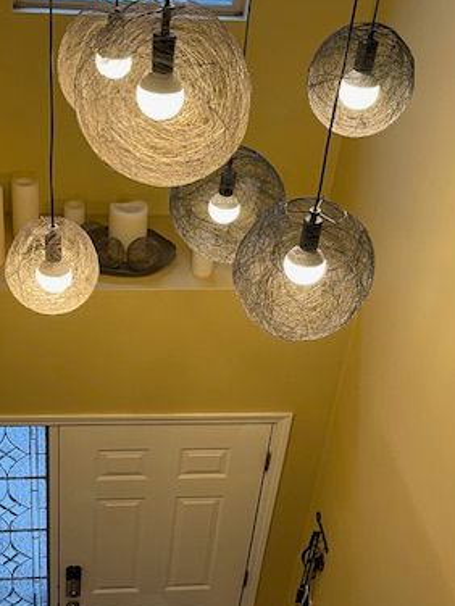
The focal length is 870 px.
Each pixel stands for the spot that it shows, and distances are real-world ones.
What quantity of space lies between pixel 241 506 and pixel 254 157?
2.58 meters

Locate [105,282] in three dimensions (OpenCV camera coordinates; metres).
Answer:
(-0.51, -0.08, 3.62)

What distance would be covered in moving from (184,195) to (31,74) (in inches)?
69.5

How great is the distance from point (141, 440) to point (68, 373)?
0.54 metres

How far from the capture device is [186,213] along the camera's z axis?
2223 millimetres

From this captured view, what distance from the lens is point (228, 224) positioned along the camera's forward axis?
220cm

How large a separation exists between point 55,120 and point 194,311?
1.02 meters

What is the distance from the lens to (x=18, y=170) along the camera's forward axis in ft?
12.7

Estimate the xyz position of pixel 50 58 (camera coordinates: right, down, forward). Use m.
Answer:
(-0.71, -0.98, 3.48)

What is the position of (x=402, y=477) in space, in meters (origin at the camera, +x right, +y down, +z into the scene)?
(0.65, 0.65, 3.24)

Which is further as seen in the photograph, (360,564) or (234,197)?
(360,564)

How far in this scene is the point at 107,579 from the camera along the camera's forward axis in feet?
14.8

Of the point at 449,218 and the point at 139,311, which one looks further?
the point at 139,311

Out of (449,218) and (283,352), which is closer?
(449,218)

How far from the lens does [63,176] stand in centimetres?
393

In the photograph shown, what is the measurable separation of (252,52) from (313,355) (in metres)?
1.34

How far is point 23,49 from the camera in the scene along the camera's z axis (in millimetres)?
3601

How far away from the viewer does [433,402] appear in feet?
9.87

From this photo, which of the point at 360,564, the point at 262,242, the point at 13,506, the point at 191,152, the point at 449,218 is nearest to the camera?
the point at 191,152

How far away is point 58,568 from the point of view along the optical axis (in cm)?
441

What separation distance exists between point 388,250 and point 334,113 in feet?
4.75

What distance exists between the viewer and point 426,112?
10.2 feet

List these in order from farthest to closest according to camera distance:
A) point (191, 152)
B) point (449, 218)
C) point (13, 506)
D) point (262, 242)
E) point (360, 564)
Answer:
point (13, 506)
point (360, 564)
point (449, 218)
point (262, 242)
point (191, 152)
